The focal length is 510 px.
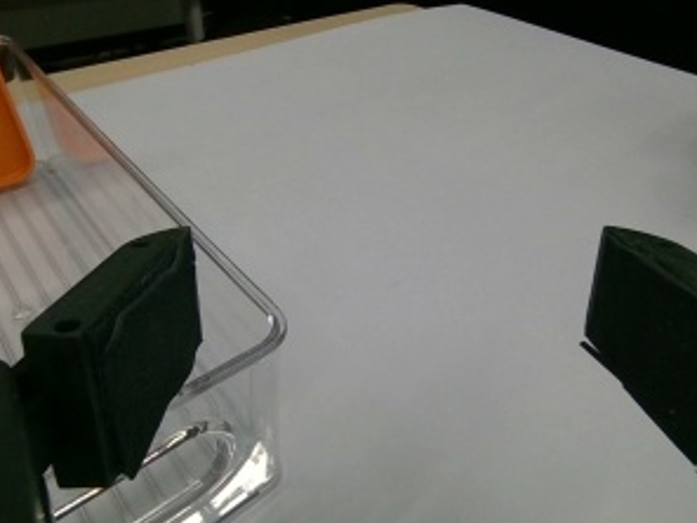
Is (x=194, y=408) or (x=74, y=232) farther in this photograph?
(x=74, y=232)

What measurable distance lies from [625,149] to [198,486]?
371 mm

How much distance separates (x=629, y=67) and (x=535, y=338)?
43.6 cm

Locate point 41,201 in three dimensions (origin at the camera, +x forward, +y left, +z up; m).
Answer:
(0.271, 0.162, 0.032)

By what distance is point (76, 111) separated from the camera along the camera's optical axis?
203mm

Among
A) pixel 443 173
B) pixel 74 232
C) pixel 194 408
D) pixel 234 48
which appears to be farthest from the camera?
pixel 234 48

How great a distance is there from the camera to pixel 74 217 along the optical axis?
0.864 feet

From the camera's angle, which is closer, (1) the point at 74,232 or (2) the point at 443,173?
(1) the point at 74,232

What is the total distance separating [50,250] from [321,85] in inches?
10.08

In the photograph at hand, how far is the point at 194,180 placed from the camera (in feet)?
0.99

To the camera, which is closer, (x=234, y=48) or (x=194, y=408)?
(x=194, y=408)

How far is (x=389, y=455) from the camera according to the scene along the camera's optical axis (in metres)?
0.18

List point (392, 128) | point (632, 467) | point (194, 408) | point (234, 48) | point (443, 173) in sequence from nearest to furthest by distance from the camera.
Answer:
point (194, 408)
point (632, 467)
point (443, 173)
point (392, 128)
point (234, 48)

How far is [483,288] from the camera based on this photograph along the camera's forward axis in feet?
0.81

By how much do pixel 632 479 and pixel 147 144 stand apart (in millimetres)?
312

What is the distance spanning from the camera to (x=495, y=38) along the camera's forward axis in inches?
22.11

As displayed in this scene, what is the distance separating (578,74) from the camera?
49.3 cm

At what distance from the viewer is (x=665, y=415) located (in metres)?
0.08

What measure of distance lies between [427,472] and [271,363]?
81 millimetres

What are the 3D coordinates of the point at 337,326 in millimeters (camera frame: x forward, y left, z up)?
(220, 4, -28)

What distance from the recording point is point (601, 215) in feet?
0.99

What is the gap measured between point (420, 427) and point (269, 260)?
11.0 centimetres

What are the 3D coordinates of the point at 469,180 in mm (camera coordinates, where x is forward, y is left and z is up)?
(322, -77, 52)
